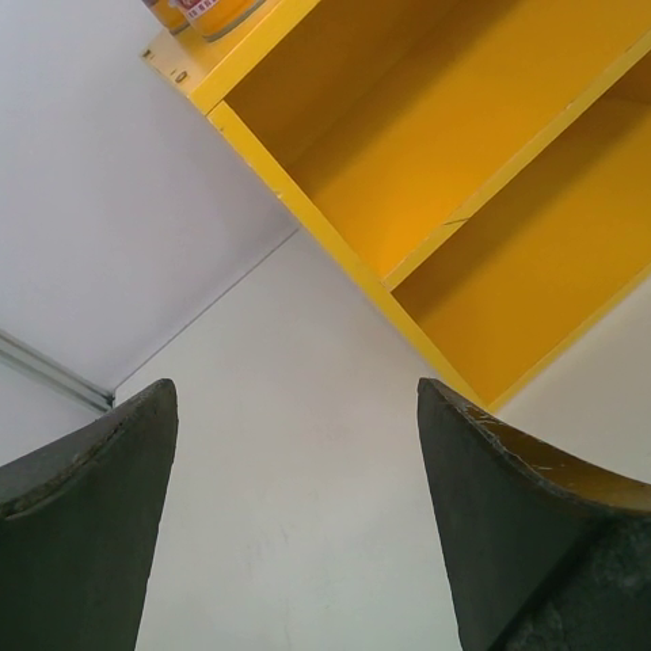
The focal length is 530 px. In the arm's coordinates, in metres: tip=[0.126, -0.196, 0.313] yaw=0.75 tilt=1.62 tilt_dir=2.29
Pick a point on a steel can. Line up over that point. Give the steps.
Steel can: pixel (220, 21)
Spot straight below the gripper: (571, 620)
Gap right in the picture: about -0.012 m
Gap up in the picture: about 0.201 m
Picture right, in the arm's axes = (cos(yaw), sin(yaw)) = (cos(0.75), sin(0.75)) = (0.732, 0.682)
Picture up, in the arm's axes = (-sin(yaw), cos(yaw)) = (-0.682, 0.732)
Move = gap right * picture right + gap up * picture up = -0.012 * (0.732, 0.682) + 0.201 * (-0.682, 0.732) = (-0.146, 0.139) m
New position = tip + move = (0.126, -0.196) + (-0.146, 0.139) = (-0.020, -0.057) m
Length of the move = sqrt((-0.146)^2 + 0.139^2) = 0.202 m
Lined up to begin with (within 0.02 m)? 0.202 >= 0.02, so no
